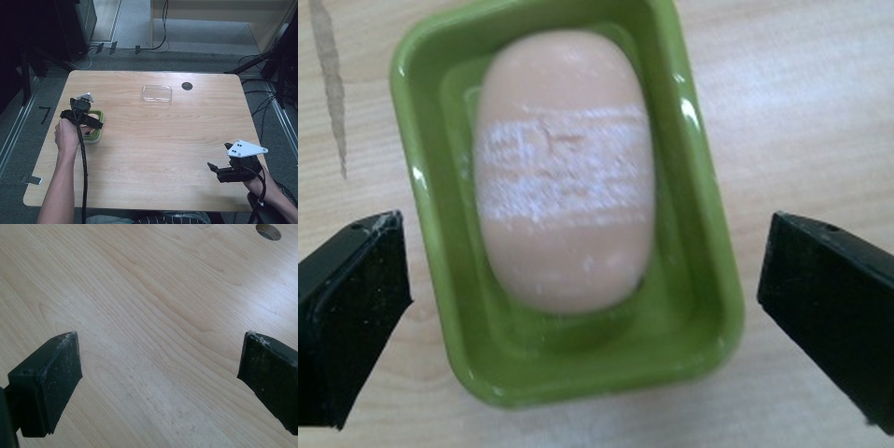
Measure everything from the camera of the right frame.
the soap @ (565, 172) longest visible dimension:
9 cm
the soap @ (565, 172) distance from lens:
12 cm
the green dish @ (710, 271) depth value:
12 cm
